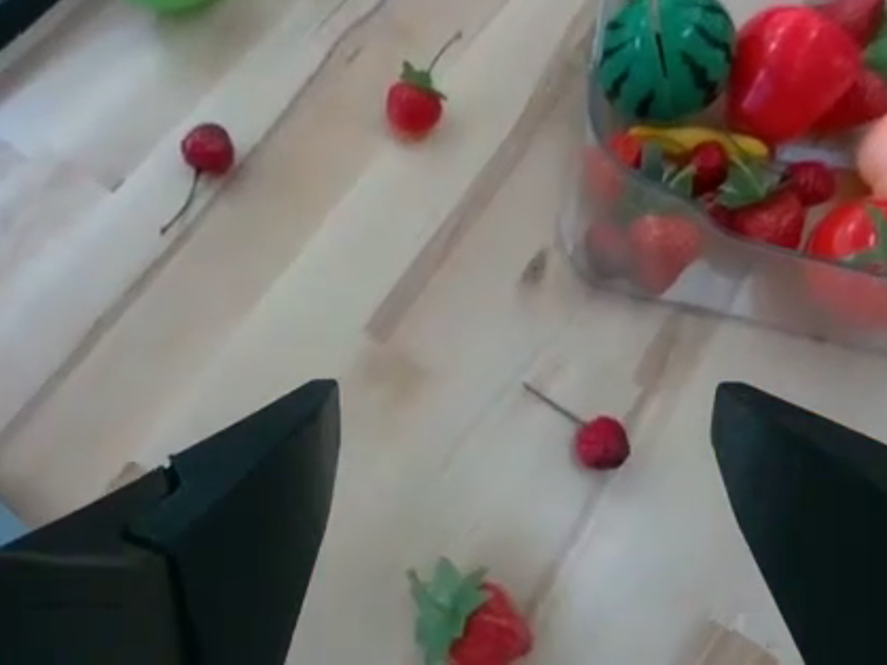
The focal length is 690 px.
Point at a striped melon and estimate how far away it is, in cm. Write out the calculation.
Location: (667, 47)
Edge pixels: (602, 51), (731, 51)
Size in the image = 731 − 602 = 129 px
Real size ≈ 5.5 cm
Distance from the camera = focal length × real size / size in the image = 690 × 5.5 / 129 = 29.4 cm
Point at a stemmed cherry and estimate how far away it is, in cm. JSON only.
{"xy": [602, 441], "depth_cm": 27.4}
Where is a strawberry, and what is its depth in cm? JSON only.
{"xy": [473, 619], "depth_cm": 24.2}
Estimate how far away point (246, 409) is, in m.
0.282
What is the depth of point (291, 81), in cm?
33.7
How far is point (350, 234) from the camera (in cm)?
31.2
